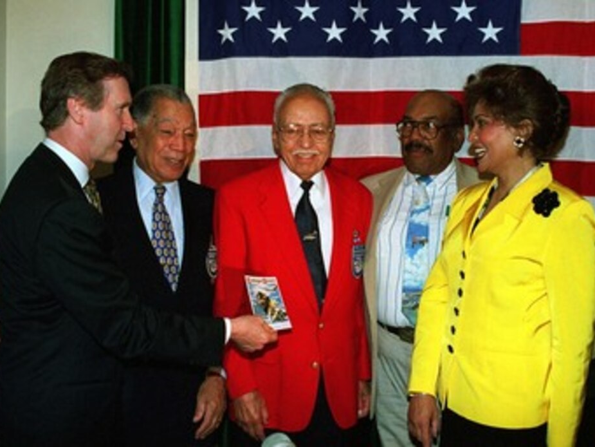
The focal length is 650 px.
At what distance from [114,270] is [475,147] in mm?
1222

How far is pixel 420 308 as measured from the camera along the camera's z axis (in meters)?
2.34

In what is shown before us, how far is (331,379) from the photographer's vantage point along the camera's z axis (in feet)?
8.03

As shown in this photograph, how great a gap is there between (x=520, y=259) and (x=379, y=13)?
1.83 metres

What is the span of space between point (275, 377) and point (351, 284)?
1.49ft

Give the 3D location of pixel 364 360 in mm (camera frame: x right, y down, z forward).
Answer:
(275, 561, 2661)

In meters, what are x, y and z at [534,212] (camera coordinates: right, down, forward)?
(0.73, -0.03, 1.98)

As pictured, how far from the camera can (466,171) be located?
9.54 feet

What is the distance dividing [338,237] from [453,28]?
145 cm

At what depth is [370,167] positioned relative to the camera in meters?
3.37

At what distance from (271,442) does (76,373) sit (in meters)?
0.98

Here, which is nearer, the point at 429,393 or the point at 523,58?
the point at 429,393

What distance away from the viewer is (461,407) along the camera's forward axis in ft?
6.94

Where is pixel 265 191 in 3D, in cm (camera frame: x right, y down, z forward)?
(-12, -12, 251)

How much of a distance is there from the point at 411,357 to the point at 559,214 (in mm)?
777

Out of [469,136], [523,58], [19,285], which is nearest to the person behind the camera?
[19,285]

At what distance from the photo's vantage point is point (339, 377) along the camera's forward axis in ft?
8.08

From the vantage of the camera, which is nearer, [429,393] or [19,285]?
[19,285]

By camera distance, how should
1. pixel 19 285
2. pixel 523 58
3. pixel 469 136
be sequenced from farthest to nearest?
pixel 523 58 > pixel 469 136 > pixel 19 285

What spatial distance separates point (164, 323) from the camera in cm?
200

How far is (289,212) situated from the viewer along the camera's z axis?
248cm

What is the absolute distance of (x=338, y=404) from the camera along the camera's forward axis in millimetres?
2464

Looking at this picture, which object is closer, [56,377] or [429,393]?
[56,377]
